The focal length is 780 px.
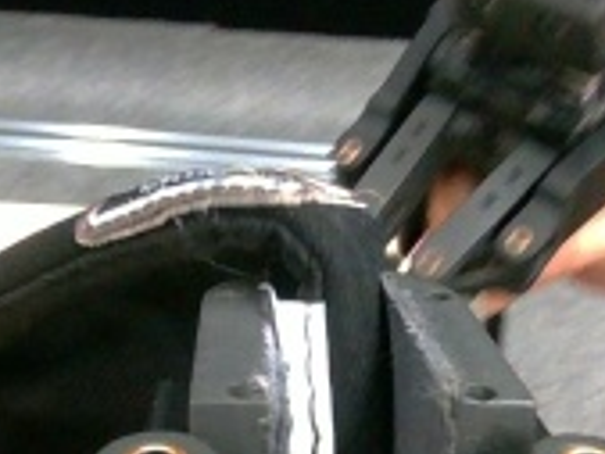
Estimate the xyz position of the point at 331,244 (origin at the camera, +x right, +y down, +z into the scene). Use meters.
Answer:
(0.003, 0.002, 0.100)

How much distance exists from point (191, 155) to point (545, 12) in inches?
48.26

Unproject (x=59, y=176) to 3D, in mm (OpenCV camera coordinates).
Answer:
(-423, -85, 1335)

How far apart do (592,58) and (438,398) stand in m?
0.148

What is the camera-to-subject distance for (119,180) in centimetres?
134.4

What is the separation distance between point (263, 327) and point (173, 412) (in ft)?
0.049

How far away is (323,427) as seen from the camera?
0.297 ft

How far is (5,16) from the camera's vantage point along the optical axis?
160.7cm

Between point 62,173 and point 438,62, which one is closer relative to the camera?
point 438,62

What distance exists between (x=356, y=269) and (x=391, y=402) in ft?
0.056

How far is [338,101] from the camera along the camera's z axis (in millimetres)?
1504

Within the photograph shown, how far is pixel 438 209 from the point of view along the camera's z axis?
23.2 centimetres

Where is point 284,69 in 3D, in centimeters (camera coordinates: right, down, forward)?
(-3.8, -30.9, 157.2)

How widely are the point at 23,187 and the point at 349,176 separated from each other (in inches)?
47.04

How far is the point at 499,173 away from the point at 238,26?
1.295 m

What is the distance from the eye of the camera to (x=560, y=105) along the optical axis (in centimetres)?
20.8

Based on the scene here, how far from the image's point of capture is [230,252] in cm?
11.0

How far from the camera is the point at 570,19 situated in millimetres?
194

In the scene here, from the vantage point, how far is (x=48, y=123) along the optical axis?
1415mm
